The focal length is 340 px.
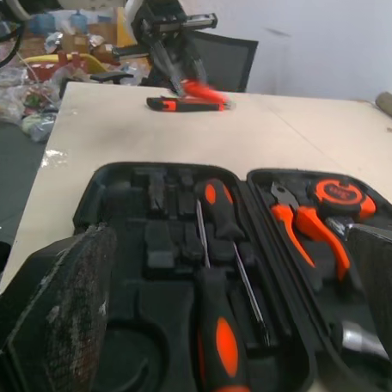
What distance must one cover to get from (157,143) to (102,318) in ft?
1.294

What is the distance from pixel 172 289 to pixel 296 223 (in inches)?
5.69

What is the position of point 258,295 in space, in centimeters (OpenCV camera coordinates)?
(4.3, 6.8, 22.7)

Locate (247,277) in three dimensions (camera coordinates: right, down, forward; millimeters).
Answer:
(36, 58, 238)

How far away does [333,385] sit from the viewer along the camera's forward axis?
0.590 ft

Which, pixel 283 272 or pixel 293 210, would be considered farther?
pixel 293 210

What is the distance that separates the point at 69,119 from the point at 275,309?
423 mm

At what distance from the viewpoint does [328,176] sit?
1.211ft

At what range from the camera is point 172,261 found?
0.796 ft

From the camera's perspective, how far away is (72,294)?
0.065 meters

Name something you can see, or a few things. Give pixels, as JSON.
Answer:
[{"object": "orange-and-black utility knife", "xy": [182, 104]}]

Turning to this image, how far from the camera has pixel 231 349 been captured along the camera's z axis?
0.596 ft

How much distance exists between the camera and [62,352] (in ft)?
0.199

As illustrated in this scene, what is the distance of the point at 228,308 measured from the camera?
8.27 inches

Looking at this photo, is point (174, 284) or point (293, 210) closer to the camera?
point (174, 284)

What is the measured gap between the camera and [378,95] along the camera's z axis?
2.548 feet

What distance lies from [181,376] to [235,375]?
0.027 m

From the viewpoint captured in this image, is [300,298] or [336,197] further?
[336,197]
